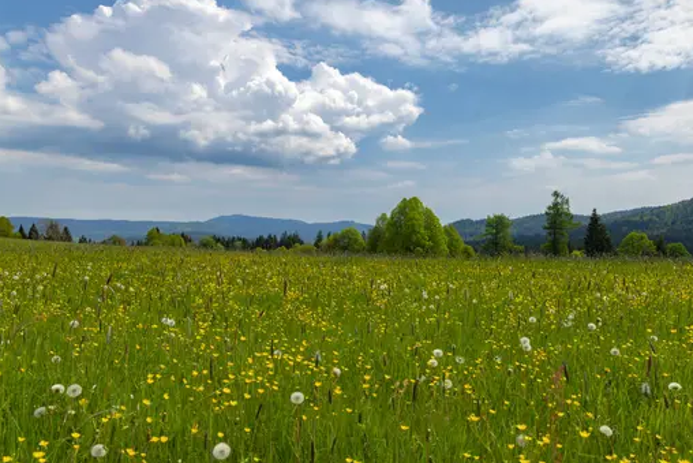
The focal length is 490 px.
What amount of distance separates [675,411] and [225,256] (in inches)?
636

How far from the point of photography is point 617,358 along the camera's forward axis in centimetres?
543

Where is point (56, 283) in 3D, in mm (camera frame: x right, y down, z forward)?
(-5340, 962, 9347)

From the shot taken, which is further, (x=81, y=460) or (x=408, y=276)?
(x=408, y=276)

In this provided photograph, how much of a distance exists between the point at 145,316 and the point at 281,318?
188 centimetres

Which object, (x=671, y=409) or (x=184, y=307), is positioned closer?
(x=671, y=409)

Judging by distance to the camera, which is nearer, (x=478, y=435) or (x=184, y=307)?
(x=478, y=435)

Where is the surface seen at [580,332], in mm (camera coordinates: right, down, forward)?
(3176, 1374, 6508)

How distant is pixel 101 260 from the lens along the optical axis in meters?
14.4

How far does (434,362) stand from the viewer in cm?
452

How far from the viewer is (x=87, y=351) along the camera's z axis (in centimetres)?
506

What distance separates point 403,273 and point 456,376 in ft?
28.2

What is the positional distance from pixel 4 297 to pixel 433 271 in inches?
404

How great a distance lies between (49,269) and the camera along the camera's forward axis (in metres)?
11.3

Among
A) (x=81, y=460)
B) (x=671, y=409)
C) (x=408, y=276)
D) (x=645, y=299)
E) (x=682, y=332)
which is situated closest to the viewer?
(x=81, y=460)

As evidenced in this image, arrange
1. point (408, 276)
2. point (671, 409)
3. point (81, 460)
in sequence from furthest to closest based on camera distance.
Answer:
point (408, 276)
point (671, 409)
point (81, 460)

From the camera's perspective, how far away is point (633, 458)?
3.25 metres

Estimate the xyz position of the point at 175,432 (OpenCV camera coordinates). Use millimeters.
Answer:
(-1188, 1400, 3500)

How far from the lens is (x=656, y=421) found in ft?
12.4

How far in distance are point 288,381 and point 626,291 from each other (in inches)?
322

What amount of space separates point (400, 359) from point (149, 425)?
8.59 feet

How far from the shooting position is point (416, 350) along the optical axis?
18.3 ft

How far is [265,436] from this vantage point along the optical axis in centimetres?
350
